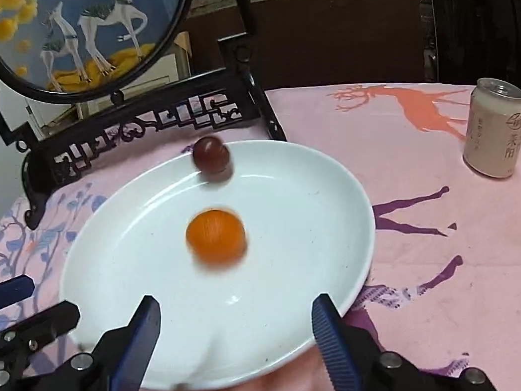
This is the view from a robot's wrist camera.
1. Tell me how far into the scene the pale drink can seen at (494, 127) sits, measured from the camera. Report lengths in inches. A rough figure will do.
8 inches
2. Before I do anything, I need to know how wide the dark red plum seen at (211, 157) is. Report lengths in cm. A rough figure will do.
4 centimeters
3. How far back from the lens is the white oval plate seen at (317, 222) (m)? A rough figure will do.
0.24 meters
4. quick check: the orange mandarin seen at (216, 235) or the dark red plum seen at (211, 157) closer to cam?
the orange mandarin
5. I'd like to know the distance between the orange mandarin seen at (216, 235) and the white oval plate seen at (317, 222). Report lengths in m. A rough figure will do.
0.08 meters
